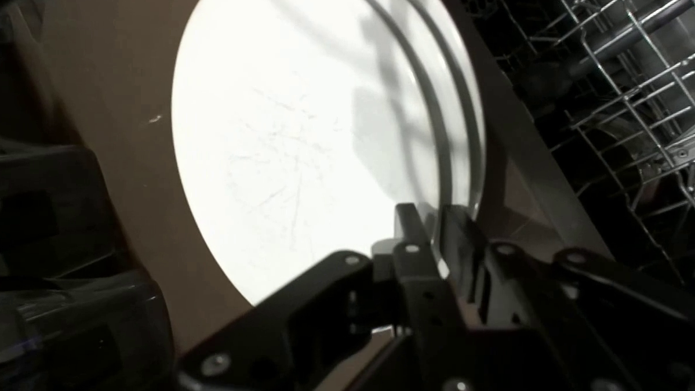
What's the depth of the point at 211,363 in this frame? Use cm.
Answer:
Around 8.4 centimeters.
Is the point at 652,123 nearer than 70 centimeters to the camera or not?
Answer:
yep
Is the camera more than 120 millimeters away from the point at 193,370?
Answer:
nope
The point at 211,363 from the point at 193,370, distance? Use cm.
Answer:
It comes to 0.4 centimeters.
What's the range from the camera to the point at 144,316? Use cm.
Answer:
That's 50.1 centimeters.
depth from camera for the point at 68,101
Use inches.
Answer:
I'd estimate 21.3 inches.
